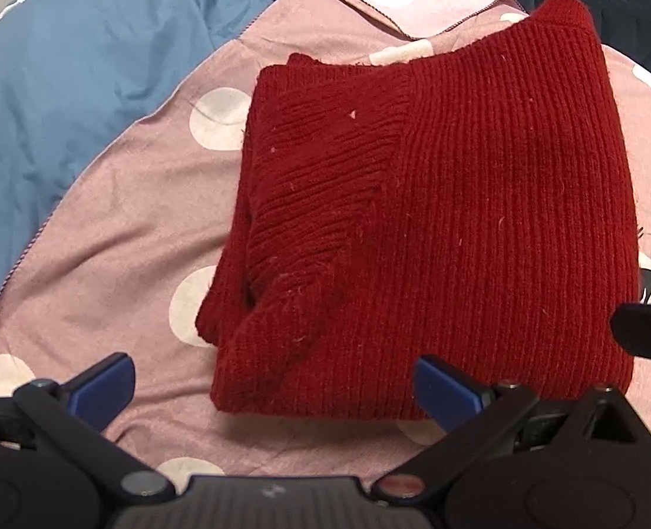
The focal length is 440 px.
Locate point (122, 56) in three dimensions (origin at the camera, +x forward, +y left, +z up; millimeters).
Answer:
(337, 180, 189)

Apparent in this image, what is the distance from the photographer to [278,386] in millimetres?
207

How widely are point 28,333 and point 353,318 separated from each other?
0.234 m

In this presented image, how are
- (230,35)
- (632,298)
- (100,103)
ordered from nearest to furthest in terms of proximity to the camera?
(632,298)
(100,103)
(230,35)

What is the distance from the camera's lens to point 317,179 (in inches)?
8.97

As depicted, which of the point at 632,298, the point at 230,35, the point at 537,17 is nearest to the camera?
the point at 632,298

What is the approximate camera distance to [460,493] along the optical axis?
0.060 meters

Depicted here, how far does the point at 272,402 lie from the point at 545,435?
0.145 m

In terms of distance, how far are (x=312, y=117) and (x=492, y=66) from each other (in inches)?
4.85

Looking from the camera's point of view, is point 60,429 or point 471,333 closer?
point 60,429

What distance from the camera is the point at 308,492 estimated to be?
0.201ft

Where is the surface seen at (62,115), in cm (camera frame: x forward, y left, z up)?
(29.7, 21.1, 12.2)

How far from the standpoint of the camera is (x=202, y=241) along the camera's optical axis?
302 mm

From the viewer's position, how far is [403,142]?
233 mm

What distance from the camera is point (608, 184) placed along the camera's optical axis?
20.7cm

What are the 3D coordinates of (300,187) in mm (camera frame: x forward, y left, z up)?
(227, 13, 40)

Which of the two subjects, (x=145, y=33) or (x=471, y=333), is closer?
(x=471, y=333)

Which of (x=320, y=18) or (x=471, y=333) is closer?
(x=471, y=333)

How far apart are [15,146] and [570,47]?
417 millimetres

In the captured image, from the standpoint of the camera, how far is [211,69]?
14.58 inches

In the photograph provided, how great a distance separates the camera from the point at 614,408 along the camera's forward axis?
0.081 m

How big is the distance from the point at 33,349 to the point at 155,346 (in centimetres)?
9.5

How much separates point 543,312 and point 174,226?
0.248 metres
